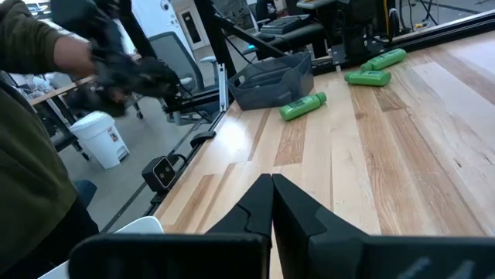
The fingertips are 16.2 centimeters off the table.
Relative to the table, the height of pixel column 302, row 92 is 1.6 centimeters.
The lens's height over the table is 23.1 centimeters.
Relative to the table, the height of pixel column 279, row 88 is 4.1 centimeters.
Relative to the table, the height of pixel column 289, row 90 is 3.3 centimeters.
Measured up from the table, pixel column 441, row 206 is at 0.0 centimeters.
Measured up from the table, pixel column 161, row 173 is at 3.4 centimeters.
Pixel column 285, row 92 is 2.9 centimeters above the table.
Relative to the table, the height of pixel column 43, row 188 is 7.4 centimeters.
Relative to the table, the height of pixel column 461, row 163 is 0.0 centimeters.
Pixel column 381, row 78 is 1.7 centimeters above the table.
